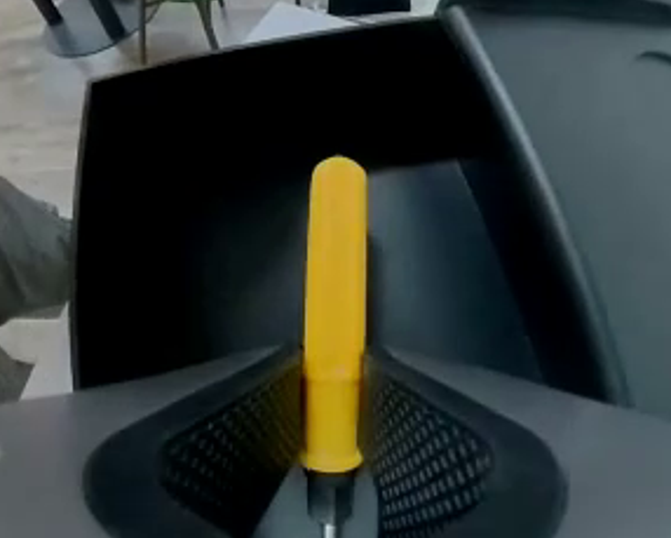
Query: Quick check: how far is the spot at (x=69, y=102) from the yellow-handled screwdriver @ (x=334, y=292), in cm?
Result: 139.0 cm
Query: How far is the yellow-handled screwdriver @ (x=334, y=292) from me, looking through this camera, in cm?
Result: 10.9 cm
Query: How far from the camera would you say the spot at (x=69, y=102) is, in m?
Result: 0.977 m
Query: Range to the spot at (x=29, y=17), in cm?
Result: 105.9 cm
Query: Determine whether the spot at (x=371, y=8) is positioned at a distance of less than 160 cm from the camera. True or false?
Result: True
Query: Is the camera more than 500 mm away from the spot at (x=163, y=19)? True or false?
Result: True
